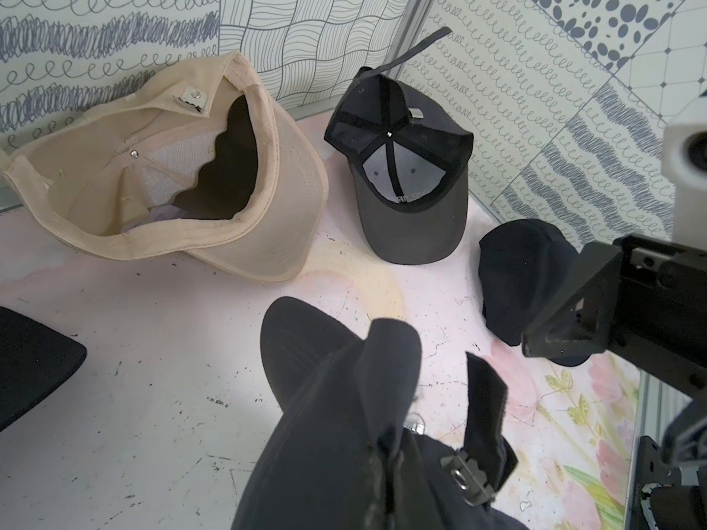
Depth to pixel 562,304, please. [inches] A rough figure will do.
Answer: roughly 6 in
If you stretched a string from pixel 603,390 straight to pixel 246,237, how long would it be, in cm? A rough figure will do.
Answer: roughly 57 cm
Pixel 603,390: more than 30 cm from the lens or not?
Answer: yes
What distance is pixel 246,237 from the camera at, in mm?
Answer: roughly 363 mm
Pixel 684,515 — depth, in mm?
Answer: roughly 352 mm
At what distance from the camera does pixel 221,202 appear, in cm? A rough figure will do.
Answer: roughly 40 cm
